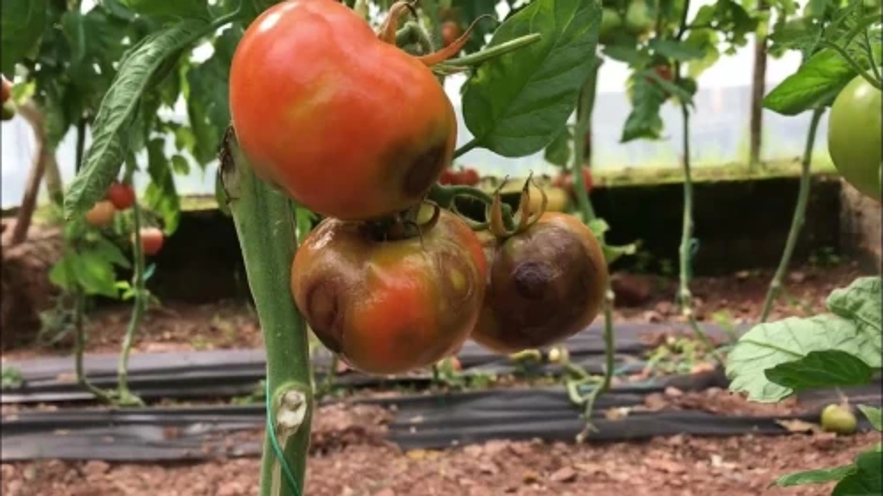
Q1. Please tell me the depth of the ripe red tomato at (391,292) as seen from the camera. Give it in metres.
A1. ~0.65m

Q2. If you measured straight from the surface at (410,180) to the tomato stem at (795,217) with a ruler, what would you get, in metres?
A2. ~0.90m

Q3. The ripe red tomato at (391,292) and the green leaf at (124,113): distance, in metres?
A3. ~0.15m

